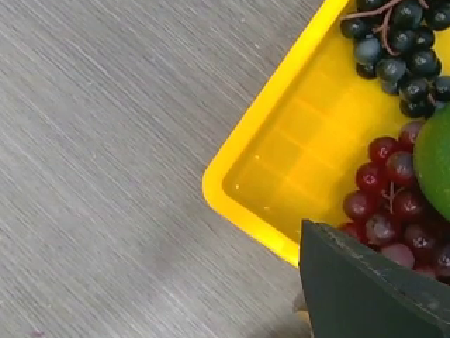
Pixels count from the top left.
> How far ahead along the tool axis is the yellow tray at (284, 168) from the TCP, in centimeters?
16.5 centimeters
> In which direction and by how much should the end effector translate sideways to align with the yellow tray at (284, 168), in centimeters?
right: 9.4 centimeters
